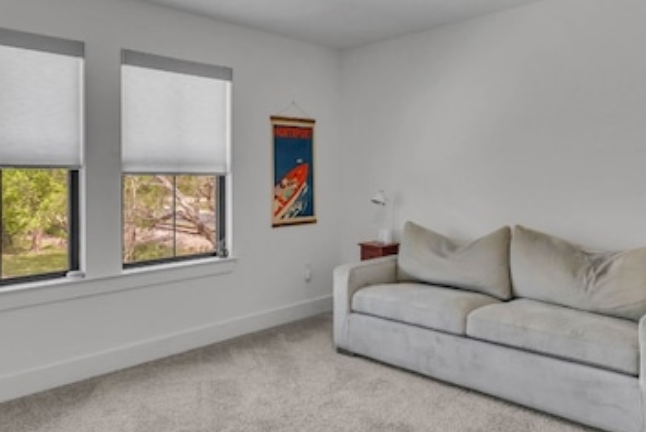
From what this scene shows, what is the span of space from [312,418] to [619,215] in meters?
2.34

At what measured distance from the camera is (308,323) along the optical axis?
4834mm

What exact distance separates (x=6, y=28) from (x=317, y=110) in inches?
103

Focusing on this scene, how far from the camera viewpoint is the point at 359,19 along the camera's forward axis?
4.22m

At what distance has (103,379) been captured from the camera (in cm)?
357

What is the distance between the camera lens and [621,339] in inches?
109

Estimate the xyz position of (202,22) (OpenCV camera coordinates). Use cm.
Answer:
(-93, -149, 411)

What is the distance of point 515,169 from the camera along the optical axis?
406cm

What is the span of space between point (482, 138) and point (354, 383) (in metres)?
2.10

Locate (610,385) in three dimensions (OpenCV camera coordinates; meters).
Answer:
(1.42, 0.83, 2.75)

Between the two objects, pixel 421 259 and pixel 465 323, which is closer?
pixel 465 323

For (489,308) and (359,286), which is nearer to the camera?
(489,308)

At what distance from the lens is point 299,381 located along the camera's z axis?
351 centimetres

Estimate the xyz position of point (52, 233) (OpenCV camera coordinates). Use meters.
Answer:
(-1.75, 0.10, 3.54)

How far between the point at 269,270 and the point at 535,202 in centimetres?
221

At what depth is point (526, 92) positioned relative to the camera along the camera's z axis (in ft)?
13.0

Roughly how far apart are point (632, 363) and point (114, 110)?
3380mm

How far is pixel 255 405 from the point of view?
316 centimetres

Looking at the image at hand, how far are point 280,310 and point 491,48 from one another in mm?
2752

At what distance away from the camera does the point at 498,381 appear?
3165mm
